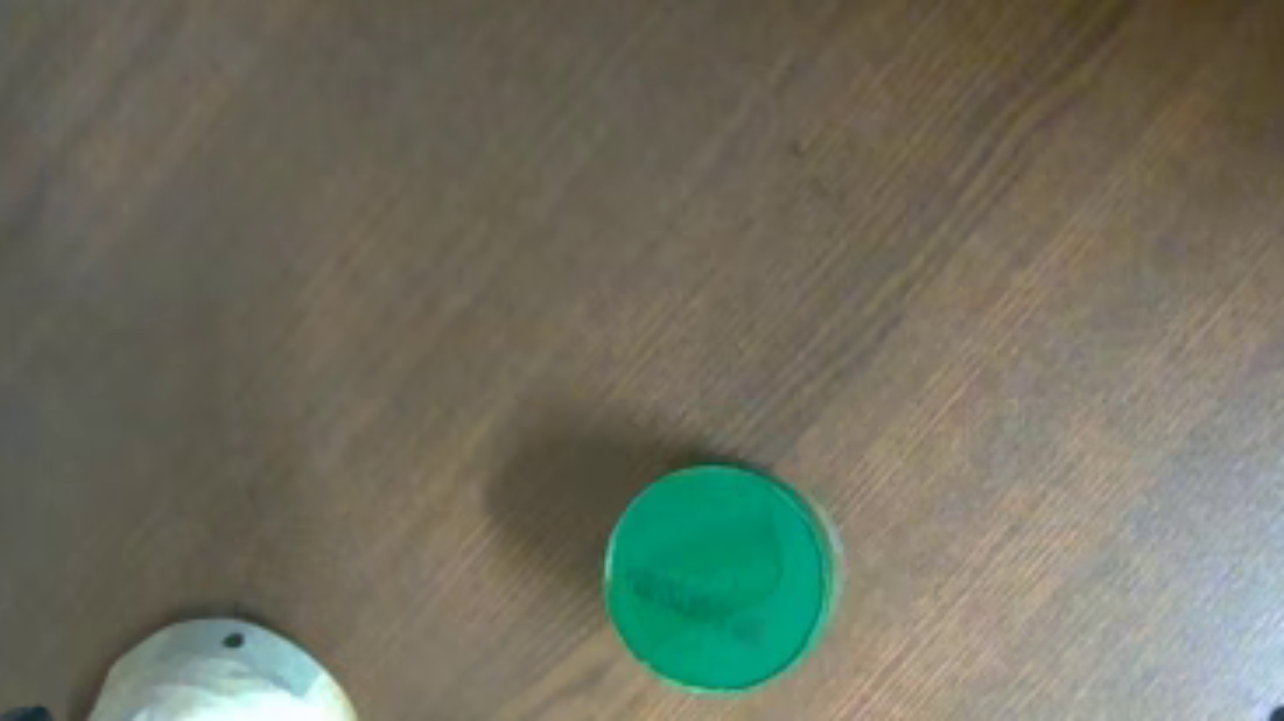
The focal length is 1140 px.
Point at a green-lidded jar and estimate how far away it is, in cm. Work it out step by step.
Location: (725, 568)
Endpoints: (607, 579), (837, 579)
Span in pixels = 837 − 607 = 230 px
True span ≈ 6.8 cm
Distance from the camera = focal length × true span / span in pixels = 1140 × 6.8 / 230 = 33.7 cm
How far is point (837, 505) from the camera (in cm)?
41.0
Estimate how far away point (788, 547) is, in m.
0.329
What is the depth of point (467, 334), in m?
0.447
